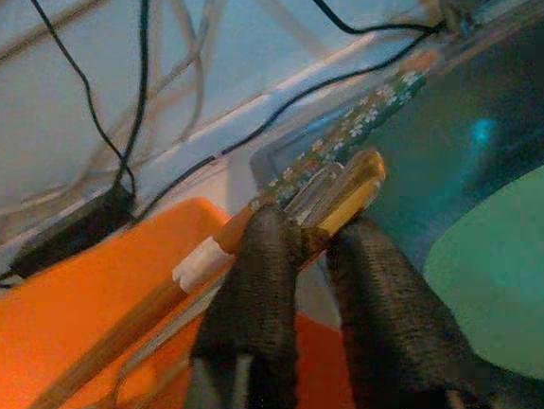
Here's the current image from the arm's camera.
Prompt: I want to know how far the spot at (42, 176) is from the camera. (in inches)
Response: About 17.1 in from the camera.

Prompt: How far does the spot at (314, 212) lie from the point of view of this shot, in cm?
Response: Estimated at 9.4 cm.

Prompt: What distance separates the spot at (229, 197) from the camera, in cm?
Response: It's roughly 35.8 cm from the lens.

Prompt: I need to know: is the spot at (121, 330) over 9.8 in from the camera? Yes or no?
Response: no

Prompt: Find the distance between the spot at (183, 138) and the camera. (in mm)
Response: 452 mm from the camera.

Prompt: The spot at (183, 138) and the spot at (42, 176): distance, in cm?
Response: 16.3 cm or so.

